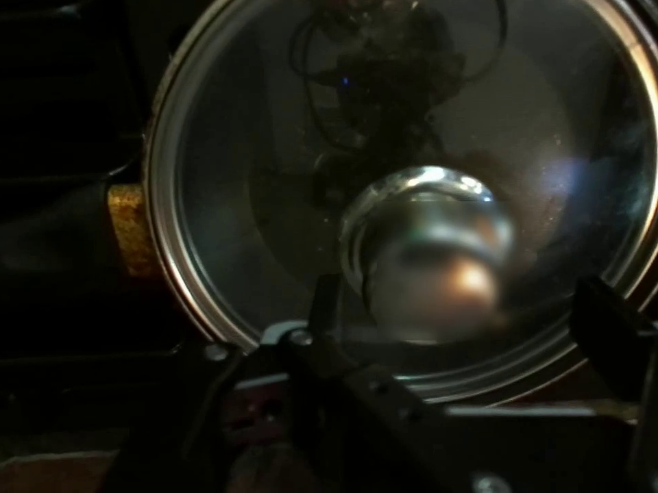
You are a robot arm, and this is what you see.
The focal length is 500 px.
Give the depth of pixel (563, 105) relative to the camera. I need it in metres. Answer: 0.167 m
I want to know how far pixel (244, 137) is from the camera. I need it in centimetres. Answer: 17.7 cm
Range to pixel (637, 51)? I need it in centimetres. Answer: 15.2 cm
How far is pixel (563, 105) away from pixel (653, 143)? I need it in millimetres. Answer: 35 mm
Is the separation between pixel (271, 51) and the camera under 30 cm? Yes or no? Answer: Yes
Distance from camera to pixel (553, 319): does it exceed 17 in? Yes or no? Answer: No
